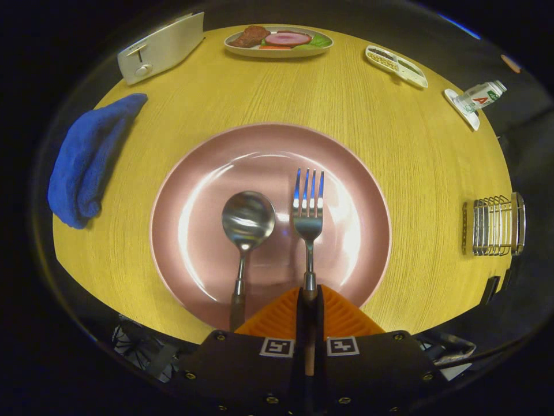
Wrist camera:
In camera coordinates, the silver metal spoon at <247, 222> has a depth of 0.132m.
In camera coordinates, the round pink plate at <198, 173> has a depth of 0.153m.
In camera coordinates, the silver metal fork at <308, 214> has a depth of 0.149m.
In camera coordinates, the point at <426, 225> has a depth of 0.182m.
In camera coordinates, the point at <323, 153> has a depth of 0.158m.
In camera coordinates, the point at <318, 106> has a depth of 0.195m.
